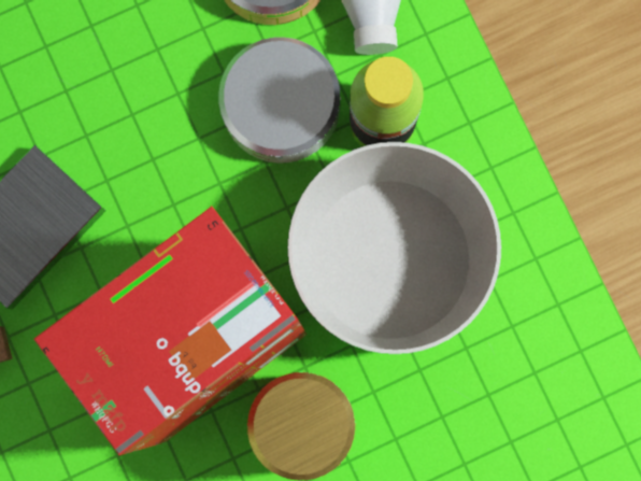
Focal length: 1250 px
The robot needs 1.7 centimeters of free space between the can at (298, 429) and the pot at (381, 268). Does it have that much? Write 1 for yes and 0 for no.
1

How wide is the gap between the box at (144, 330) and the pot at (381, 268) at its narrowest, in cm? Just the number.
1.0

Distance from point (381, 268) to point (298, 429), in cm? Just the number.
17.1

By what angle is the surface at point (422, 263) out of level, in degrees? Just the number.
0

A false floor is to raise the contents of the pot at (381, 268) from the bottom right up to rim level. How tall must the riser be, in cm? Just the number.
7.7

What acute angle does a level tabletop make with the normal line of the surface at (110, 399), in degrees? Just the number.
90

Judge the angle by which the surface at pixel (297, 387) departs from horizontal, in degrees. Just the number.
0

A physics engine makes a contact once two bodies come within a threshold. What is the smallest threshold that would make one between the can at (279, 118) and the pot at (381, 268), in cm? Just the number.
2.8

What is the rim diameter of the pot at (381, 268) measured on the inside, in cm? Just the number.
13.4

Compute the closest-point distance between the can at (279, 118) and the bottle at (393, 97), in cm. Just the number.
0.8

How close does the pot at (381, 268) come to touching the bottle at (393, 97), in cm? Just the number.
0.8

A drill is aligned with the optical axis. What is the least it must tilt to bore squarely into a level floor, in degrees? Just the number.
7

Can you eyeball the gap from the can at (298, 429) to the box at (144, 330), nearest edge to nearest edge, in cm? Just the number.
1.6

